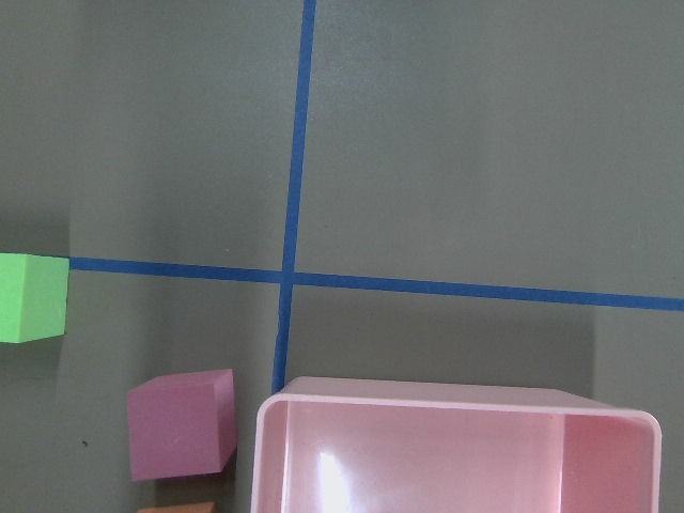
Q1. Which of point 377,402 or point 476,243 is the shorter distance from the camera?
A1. Point 377,402.

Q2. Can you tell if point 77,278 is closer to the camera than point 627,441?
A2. No.

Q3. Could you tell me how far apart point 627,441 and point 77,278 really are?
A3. Approximately 424 mm.

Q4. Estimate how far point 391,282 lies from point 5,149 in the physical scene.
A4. Approximately 334 mm.

